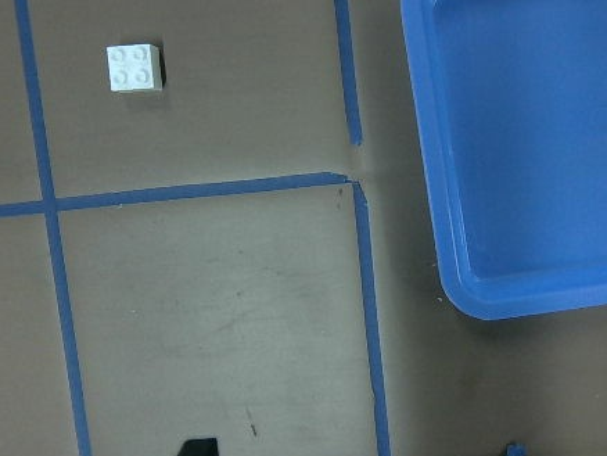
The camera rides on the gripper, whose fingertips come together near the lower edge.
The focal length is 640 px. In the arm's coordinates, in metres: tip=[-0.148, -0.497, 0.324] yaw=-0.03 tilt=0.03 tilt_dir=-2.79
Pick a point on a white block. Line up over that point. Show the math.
White block: at (133, 64)
Where the gripper would land: (396, 236)
Offset right in the image ≈ -0.194 m
Offset up in the image ≈ 0.132 m
Image right, in the arm's axes = (cos(yaw), sin(yaw)) = (cos(-0.03), sin(-0.03)) = (1.000, -0.030)
Image up, in the arm's axes = (-sin(yaw), cos(yaw)) = (0.030, 1.000)
Move = offset right * image right + offset up * image up = -0.194 * (1.000, -0.030) + 0.132 * (0.030, 1.000) = (-0.190, 0.138) m
Goal = tip + move = (-0.148, -0.497) + (-0.190, 0.138) = (-0.338, -0.359) m
Length of the move = sqrt((-0.190)^2 + 0.138^2) = 0.235 m
Lined up before moving (within 0.02 m)? 0.235 >= 0.02, so no
